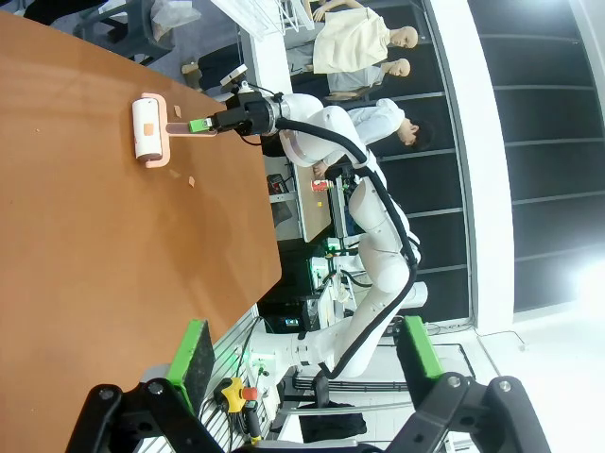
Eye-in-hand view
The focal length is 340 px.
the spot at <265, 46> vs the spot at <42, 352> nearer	the spot at <42, 352>
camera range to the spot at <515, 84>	10 feet
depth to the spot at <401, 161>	12 feet
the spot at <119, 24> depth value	4 feet
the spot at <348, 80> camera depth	8 feet
